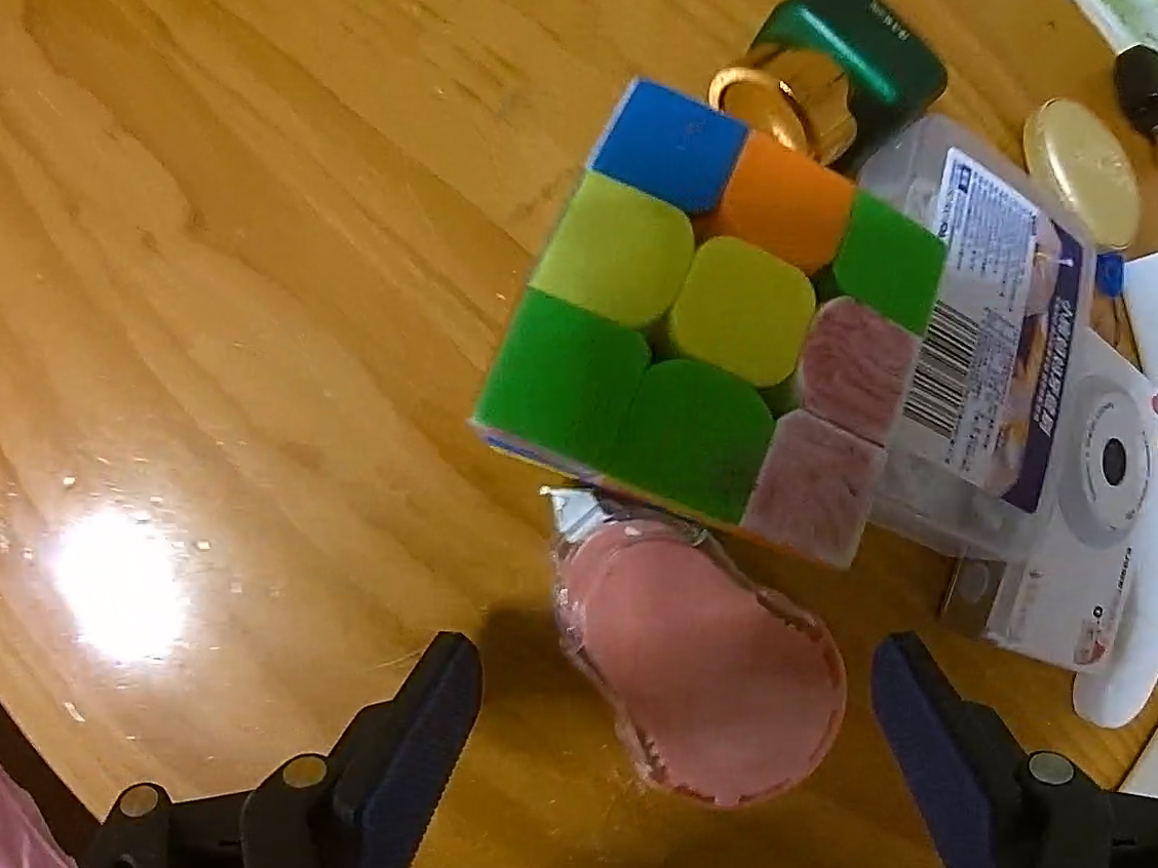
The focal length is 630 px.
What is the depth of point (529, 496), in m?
0.126
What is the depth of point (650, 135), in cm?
7.6
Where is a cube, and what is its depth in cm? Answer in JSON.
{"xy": [710, 346], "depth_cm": 7.8}
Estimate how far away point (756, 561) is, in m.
0.137
